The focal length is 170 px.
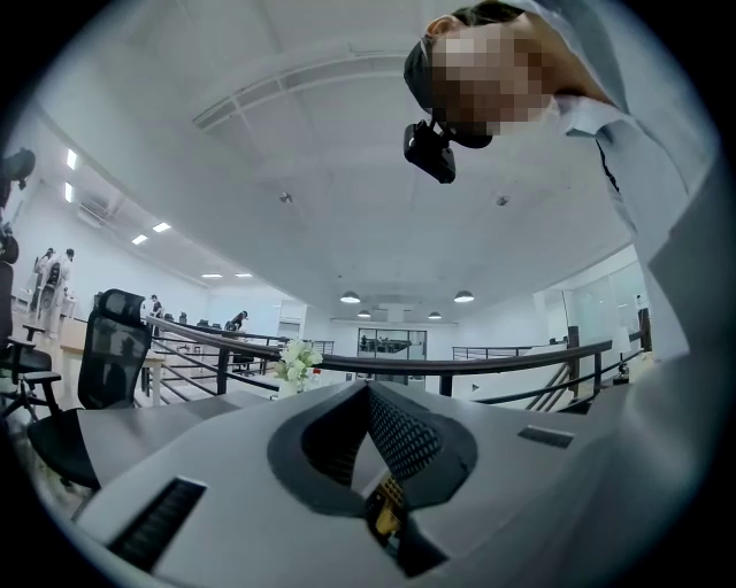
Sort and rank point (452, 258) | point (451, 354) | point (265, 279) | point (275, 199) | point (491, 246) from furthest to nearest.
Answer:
point (451, 354) → point (452, 258) → point (491, 246) → point (265, 279) → point (275, 199)

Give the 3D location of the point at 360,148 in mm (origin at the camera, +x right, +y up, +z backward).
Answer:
(-127, 2058, -2018)

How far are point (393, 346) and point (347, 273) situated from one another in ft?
10.576

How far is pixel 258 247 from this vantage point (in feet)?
9.595

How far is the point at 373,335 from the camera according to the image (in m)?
6.591

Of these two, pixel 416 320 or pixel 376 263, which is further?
pixel 416 320

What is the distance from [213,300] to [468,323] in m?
10.088

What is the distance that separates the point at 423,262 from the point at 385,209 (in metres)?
2.197

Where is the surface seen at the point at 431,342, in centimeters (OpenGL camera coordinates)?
(241.9, -187.3, -643.2)

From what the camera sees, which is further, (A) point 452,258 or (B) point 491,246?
(A) point 452,258

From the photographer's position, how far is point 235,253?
246.5 cm

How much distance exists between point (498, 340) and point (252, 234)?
6898 millimetres

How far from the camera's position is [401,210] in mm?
3155

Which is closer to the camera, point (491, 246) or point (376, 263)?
point (491, 246)

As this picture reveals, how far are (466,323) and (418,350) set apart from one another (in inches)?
92.38

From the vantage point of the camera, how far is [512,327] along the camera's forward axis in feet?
13.510

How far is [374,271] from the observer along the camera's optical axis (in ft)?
18.331

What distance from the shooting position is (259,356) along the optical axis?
92.3 cm

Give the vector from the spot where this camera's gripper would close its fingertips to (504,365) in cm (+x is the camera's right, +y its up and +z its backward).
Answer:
(71.8, -33.1, -65.4)

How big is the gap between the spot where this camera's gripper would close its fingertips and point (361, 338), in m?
6.682

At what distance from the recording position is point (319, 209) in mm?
3205

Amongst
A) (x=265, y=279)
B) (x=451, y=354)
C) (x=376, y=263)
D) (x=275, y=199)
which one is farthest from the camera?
(x=451, y=354)

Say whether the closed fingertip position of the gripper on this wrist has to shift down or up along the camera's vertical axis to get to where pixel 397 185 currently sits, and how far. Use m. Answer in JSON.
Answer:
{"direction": "up", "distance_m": 1.890}

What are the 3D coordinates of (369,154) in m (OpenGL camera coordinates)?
(0.002, 2.023, -2.101)

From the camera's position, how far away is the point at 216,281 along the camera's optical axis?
17.959 feet

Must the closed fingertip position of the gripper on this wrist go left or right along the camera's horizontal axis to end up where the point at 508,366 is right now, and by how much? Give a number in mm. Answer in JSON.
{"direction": "right", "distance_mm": 751}

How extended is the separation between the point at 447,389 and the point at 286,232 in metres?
4.051
